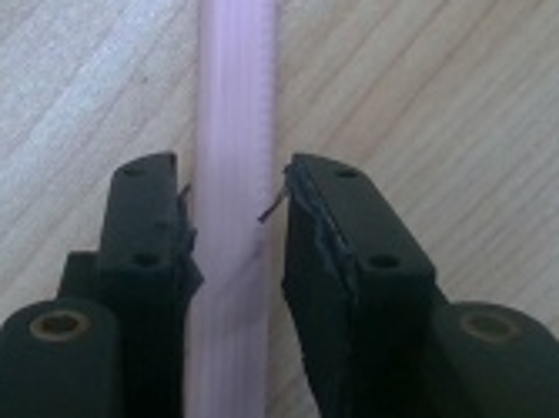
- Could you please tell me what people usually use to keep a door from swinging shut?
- A doorstop
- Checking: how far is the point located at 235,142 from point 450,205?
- 4.0 cm
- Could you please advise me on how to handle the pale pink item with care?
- Hold it gently by its two long edges and avoid squeezing or bending it.
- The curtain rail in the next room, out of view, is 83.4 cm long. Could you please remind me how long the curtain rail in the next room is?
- The curtain rail in the next room is 83.4 cm long.
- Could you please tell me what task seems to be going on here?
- Getting ready to grasp something
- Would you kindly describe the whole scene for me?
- Two dark gripper fingers reach into the view from the bottom, one on either side of a long, pale pinkish strip with lines running along it. The strip lies on a light surface with a wood-grain pattern. The dark covering on the inner sides of the fingers looks worn and ragged.
